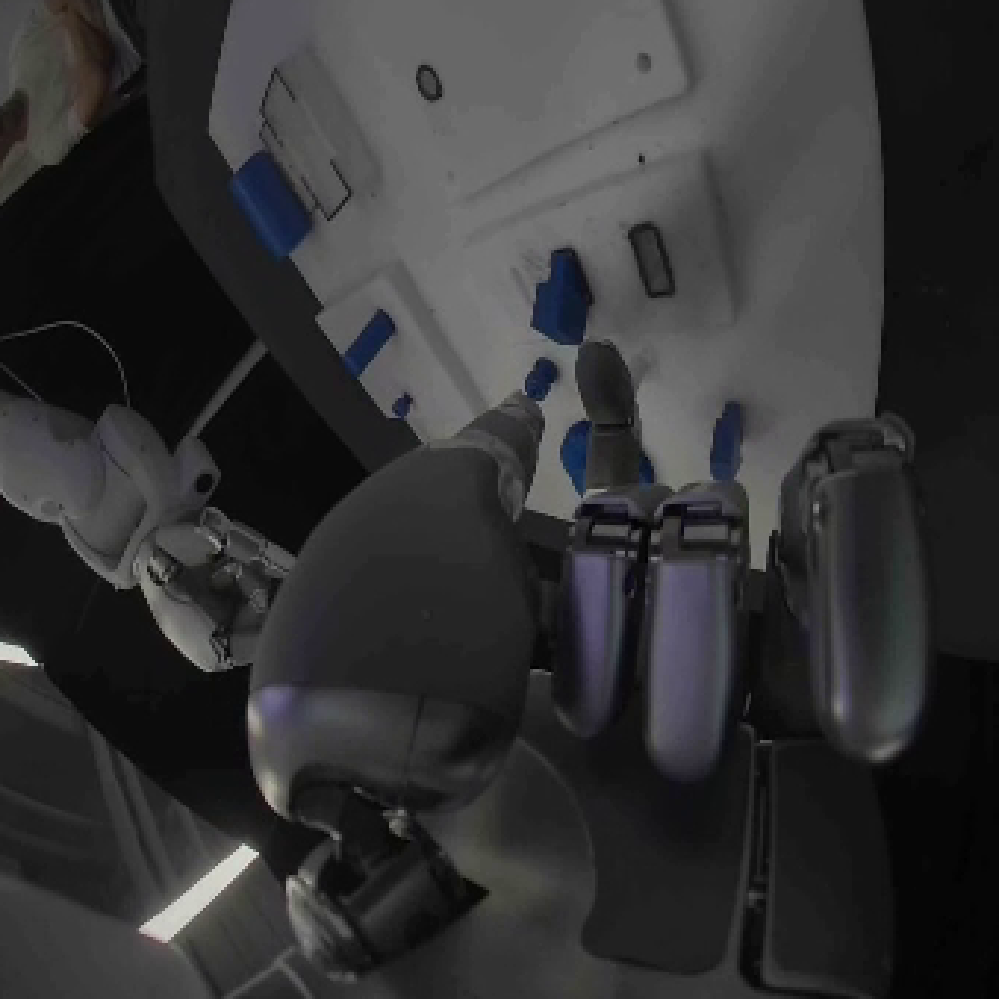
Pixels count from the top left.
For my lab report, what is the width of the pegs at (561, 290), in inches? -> 0.8in
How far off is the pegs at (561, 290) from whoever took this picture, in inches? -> 5.6in
